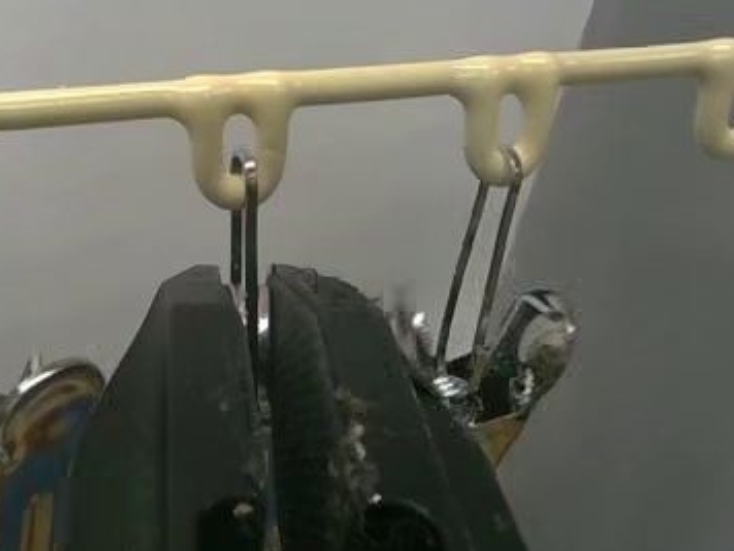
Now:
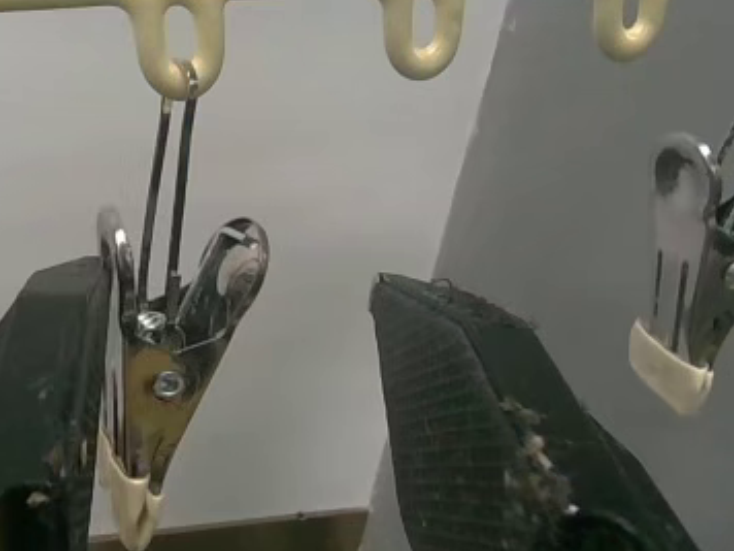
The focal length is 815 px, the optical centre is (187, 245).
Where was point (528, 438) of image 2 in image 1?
on the gripper
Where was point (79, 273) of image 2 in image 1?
on the gripper
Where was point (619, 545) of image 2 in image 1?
on the gripper
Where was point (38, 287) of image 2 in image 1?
on the gripper
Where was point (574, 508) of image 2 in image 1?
on the gripper
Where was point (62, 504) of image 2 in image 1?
on the gripper
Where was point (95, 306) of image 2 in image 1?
on the gripper
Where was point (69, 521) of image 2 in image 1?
on the gripper
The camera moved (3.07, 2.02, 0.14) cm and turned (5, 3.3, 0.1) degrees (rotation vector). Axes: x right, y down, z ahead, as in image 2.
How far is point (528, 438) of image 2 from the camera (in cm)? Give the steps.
Match in image 1: it moves with the camera, so can't triangulate
Estimated depth ~ 6.8 cm
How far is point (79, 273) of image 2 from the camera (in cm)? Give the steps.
Match in image 1: it moves with the camera, so can't triangulate
Estimated depth ~ 9.4 cm
